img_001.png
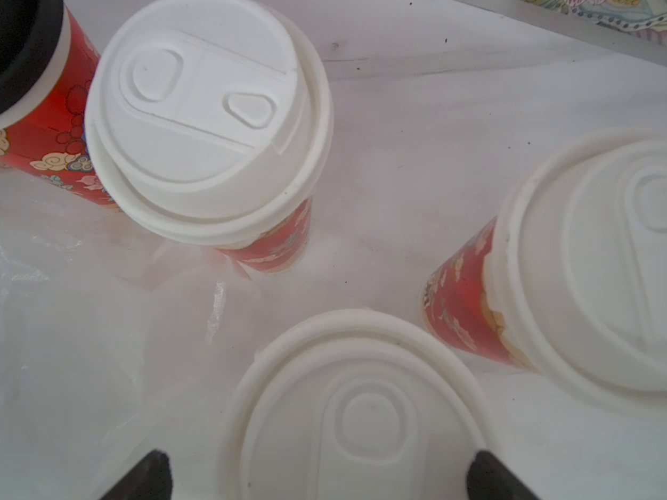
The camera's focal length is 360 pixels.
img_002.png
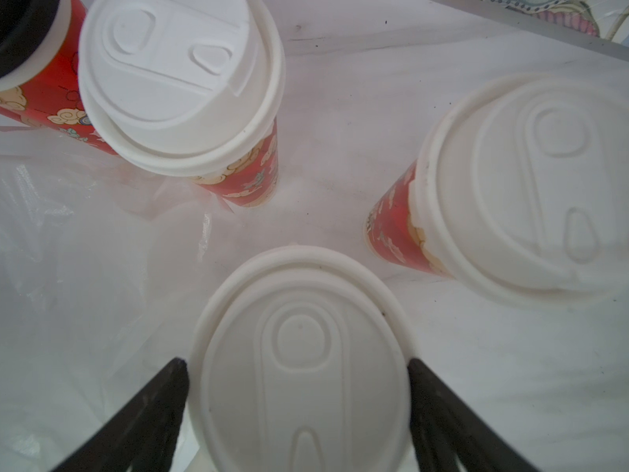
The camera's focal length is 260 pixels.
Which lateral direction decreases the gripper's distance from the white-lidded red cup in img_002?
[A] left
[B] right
[B]
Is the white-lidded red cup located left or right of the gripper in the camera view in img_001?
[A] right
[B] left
[B]
